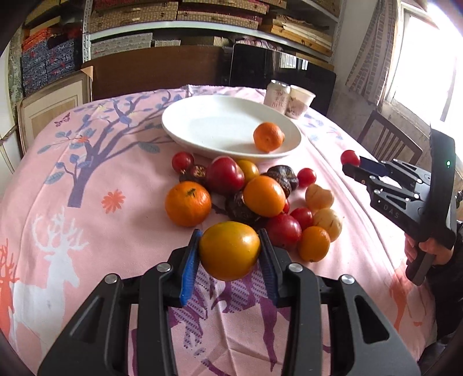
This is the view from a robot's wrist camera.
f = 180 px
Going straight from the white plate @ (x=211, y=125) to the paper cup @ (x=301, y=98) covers 261 mm.
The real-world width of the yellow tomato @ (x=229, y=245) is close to 35 mm.
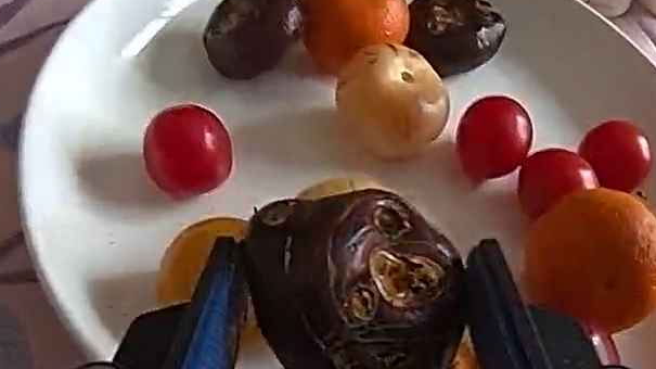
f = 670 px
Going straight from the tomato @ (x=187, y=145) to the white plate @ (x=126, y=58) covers 56 mm.
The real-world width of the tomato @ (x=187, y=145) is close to 29 mm.
